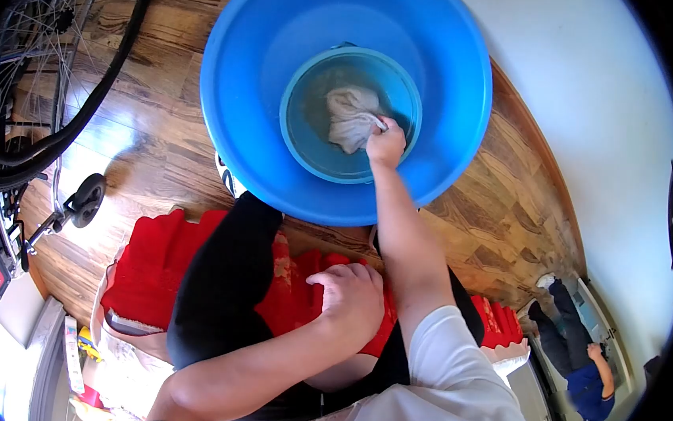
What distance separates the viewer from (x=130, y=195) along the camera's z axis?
1.915ft

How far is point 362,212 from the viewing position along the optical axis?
55.2 cm

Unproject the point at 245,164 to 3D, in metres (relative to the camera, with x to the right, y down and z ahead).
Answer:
(-0.175, -0.089, 0.440)

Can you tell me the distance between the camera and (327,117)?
0.537 meters

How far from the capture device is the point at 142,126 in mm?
474

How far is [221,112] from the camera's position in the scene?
36.8 centimetres

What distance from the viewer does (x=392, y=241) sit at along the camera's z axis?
35.4cm

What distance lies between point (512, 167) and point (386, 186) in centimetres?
70.1

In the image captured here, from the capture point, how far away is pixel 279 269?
0.629 metres

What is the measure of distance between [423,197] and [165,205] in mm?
737

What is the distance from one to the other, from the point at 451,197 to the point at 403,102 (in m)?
0.435

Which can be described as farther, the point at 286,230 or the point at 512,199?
the point at 512,199

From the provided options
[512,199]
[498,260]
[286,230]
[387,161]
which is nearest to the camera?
[387,161]

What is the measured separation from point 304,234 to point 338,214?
26.0cm

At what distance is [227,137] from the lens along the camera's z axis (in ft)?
1.291

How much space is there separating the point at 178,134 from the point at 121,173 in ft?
0.879

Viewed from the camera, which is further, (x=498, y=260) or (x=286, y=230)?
(x=498, y=260)

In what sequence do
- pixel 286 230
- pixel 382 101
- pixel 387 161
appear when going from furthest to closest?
pixel 286 230, pixel 382 101, pixel 387 161

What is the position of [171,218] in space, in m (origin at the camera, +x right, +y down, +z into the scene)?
(-0.443, 0.019, 0.545)

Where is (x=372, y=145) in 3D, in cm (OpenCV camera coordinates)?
(7.1, -12.5, 45.7)

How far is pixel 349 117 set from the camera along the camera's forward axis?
534mm

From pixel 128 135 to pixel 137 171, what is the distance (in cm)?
12.1
